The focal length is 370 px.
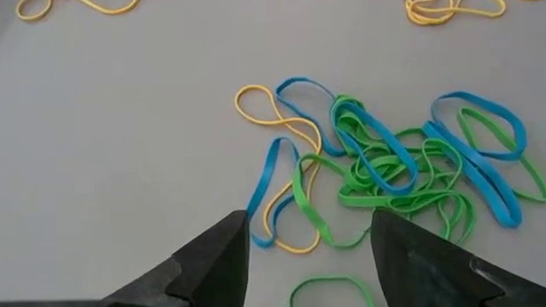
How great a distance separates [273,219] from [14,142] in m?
0.20

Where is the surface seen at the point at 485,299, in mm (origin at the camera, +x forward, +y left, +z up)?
(57, -34, -23)

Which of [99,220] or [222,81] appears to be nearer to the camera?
[99,220]

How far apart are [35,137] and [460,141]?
301 millimetres

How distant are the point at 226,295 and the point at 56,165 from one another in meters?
0.23

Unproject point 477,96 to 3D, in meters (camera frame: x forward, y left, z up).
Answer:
(0.262, -0.148, 0.041)

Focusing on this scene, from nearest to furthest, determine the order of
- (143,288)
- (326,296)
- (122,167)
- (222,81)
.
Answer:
1. (143,288)
2. (326,296)
3. (122,167)
4. (222,81)

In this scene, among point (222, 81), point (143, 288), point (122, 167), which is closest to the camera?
point (143, 288)

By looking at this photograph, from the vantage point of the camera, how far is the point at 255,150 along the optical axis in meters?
0.26

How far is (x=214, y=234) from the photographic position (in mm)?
87

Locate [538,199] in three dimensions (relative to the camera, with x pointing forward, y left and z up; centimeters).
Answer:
(22.6, -16.8, -2.9)

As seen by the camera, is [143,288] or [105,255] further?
[105,255]

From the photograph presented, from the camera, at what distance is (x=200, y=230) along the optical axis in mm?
229

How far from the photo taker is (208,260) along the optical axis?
0.07 metres

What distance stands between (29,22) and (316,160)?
287mm

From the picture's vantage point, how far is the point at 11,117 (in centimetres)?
27.9

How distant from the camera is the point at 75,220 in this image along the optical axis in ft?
0.78

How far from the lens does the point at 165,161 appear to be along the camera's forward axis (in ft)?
0.83

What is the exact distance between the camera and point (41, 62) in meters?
0.30

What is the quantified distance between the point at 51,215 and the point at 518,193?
0.993ft

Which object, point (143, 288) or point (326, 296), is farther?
point (326, 296)

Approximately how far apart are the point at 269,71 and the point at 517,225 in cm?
19.9

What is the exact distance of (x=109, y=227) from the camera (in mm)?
233
